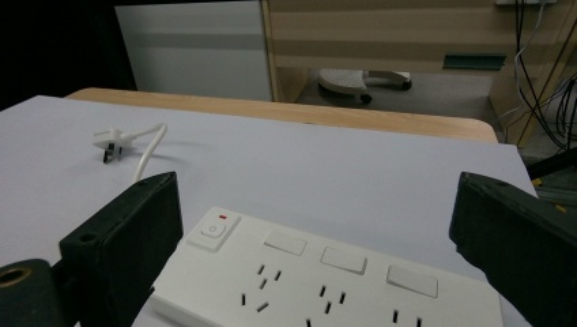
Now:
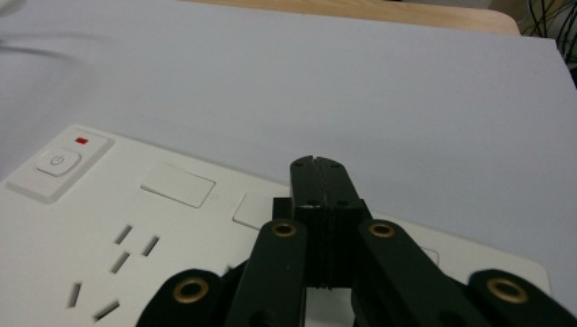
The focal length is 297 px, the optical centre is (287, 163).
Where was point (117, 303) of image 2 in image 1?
[267, 303]
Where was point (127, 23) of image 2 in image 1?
[217, 134]
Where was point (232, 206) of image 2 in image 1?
[318, 254]
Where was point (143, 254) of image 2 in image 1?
[274, 279]
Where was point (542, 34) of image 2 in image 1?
[539, 118]
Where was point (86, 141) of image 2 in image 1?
[225, 217]
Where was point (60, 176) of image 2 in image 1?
[217, 237]
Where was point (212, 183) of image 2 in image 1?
[305, 242]
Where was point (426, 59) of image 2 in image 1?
[427, 160]
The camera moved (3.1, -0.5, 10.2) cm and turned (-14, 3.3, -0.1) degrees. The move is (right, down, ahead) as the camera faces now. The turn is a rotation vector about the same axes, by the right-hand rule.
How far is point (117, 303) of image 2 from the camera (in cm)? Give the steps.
Match in image 1: (267, 303)
Lens distortion: small
With the camera's turn undone = (267, 303) rotated by (14, -3.3, 0.1) degrees = (252, 222)
Shift in x = 252 − 117 = 135 px
Pixels from centre = 252 − 287 = -35 px
Depth = (focal length × move right − pixels from centre × move ahead) ÷ shift = (297 × 3.1 − (-35) × 10.2) ÷ 135 = (920.7 − (-357)) ÷ 135 = 1277.7 ÷ 135 = 9.5 cm
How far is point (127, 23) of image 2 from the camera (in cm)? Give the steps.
Match in image 1: (217, 134)
Lens distortion: small
With the camera's turn undone = (217, 134) rotated by (14, -3.3, 0.1) degrees = (194, 56)
Shift in x = 194 − 127 = 67 px
Pixels from centre = 194 − 287 = -93 px
Depth = (focal length × move right − pixels from centre × move ahead) ÷ shift = (297 × 3.1 − (-93) × 10.2) ÷ 67 = (920.7 − (-948.6)) ÷ 67 = 1869.3 ÷ 67 = 27.9 cm
